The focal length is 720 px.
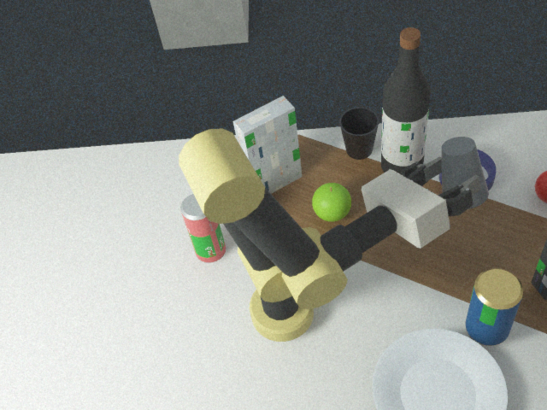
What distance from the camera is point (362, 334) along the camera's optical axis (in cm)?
111.9

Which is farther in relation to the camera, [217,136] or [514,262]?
[514,262]

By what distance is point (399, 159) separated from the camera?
124.5 centimetres

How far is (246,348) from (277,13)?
1.85 metres

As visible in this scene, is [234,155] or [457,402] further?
[457,402]

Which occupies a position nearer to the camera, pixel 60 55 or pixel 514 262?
pixel 514 262

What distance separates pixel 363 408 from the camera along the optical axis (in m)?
1.05

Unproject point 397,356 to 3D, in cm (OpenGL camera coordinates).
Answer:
(18.5, -22.6, -107.6)

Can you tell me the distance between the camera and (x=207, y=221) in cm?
113.3

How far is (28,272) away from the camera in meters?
1.25

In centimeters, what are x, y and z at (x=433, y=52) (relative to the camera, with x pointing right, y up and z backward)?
(55.5, 52.8, -249.9)

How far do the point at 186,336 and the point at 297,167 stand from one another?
1.174ft

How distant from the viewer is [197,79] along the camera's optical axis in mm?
2537

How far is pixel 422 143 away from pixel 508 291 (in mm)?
329

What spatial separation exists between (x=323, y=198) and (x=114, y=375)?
439 mm

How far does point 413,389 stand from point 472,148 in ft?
1.18

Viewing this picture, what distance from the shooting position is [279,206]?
896 millimetres

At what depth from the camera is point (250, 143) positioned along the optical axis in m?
1.18

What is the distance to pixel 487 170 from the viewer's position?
127.6 centimetres

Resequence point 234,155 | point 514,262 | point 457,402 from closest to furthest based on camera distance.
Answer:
point 234,155, point 457,402, point 514,262

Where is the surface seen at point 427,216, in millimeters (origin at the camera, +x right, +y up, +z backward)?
(209, -16, -979)

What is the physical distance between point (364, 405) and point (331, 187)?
0.36 metres

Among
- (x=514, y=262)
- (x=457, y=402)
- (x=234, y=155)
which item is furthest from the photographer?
(x=514, y=262)
